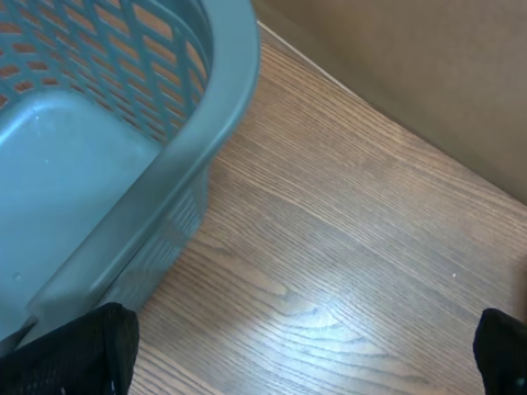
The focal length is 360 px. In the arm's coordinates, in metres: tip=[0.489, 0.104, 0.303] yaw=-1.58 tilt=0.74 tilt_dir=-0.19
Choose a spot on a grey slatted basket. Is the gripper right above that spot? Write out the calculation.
Grey slatted basket: pixel (102, 86)
Going straight down, the gripper lands at: (254, 304)
Error right in the picture ~ -0.156 m
Error up in the picture ~ 0.198 m
Picture right, in the arm's axes = (cos(yaw), sin(yaw)) = (cos(-1.58), sin(-1.58)) = (-0.009, -1.000)
Picture up, in the arm's axes = (-sin(yaw), cos(yaw)) = (1.000, -0.009)
Move = error right * picture right + error up * picture up = -0.156 * (-0.009, -1.000) + 0.198 * (1.000, -0.009) = (0.199, 0.154) m
Target = tip + move = (0.489, 0.104) + (0.199, 0.154) = (0.688, 0.258) m
Length of the move = sqrt(0.199**2 + 0.154**2) = 0.252 m
Lined up (within 0.02 m)? 0.252 >= 0.02, so no
